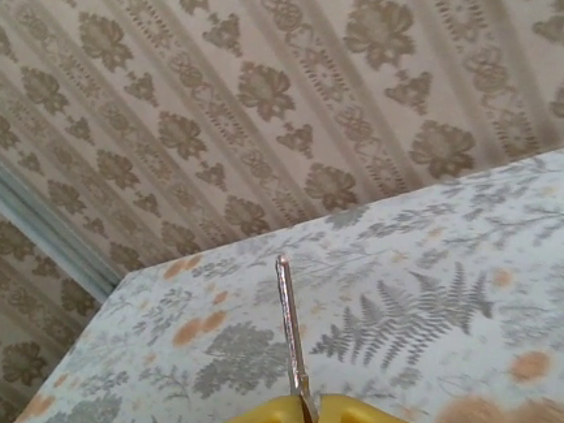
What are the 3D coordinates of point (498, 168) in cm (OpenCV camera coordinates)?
(20.5, -4.1, 47.4)

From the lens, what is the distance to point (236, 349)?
0.504 meters

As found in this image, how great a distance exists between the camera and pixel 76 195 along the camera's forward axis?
799mm

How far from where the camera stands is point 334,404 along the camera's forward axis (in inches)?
3.31

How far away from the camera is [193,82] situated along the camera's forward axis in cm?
57.7

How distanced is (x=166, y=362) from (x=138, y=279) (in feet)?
0.892

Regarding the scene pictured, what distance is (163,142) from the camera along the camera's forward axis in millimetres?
656

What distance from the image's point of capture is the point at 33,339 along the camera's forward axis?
0.807 metres

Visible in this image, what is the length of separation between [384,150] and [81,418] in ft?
1.504

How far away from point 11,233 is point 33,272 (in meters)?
0.071

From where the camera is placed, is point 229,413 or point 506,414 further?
point 229,413

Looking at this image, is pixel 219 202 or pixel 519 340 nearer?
pixel 519 340

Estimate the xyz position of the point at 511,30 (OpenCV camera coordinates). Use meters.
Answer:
(0.192, -0.152, 0.421)

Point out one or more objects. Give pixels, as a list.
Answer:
- key (291,333)

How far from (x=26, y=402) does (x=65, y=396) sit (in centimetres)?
17.8

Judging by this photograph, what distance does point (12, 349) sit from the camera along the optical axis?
0.780m

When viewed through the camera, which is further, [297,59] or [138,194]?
[138,194]

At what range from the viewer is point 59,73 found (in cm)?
64.3
